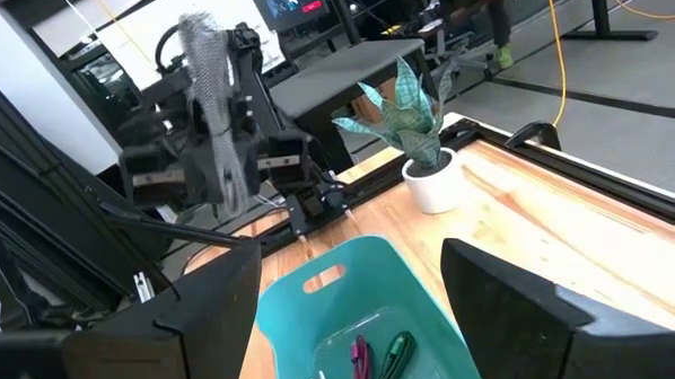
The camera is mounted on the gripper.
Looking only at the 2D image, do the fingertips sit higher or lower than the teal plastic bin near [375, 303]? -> higher
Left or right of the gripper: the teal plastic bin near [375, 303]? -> right
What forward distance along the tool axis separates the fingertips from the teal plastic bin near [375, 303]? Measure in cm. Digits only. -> 31.1
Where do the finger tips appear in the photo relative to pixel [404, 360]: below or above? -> above
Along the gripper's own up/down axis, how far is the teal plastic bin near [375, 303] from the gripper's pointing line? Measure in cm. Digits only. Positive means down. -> 25.9
